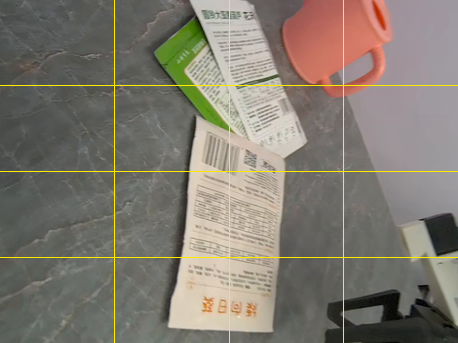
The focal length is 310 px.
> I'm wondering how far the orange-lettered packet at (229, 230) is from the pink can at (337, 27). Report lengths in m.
0.276 m
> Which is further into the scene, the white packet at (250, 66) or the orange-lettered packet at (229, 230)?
the white packet
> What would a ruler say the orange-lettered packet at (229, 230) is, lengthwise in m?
0.170 m
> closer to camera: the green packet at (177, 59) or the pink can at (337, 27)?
the green packet
